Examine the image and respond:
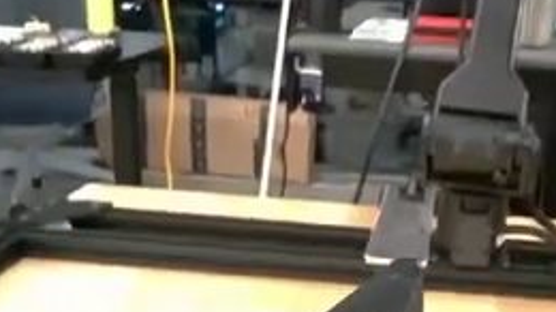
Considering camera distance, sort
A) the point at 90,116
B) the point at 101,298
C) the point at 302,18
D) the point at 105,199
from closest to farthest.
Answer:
the point at 101,298 → the point at 105,199 → the point at 302,18 → the point at 90,116

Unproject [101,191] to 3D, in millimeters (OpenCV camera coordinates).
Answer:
(-171, 36, 748)

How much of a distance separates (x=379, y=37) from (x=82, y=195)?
15.55 inches

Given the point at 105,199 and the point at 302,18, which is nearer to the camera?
the point at 105,199

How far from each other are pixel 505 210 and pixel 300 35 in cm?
43.8

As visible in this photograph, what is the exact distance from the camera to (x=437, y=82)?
2.708 ft

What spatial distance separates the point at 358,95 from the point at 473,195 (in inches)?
14.71

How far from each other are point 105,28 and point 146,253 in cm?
184.0

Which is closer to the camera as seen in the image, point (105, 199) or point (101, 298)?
point (101, 298)

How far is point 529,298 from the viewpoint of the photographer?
1.692 feet

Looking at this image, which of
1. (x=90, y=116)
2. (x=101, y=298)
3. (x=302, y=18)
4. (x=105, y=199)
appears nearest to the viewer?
(x=101, y=298)

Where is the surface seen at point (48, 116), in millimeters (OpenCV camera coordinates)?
(-862, -151, 2932)

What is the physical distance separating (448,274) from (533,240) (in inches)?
3.67

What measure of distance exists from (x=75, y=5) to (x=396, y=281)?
2.669 metres

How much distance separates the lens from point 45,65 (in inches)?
72.11

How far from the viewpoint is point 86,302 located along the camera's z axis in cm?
53.1

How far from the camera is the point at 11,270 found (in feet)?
1.910

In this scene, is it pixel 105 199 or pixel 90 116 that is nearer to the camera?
pixel 105 199

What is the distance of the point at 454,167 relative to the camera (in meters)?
0.505

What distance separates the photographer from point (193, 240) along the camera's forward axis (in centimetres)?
60.6

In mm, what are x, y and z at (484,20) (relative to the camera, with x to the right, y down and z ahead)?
(152, -100, 493)

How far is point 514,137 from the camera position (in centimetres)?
48.7

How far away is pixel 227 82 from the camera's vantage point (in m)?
3.418
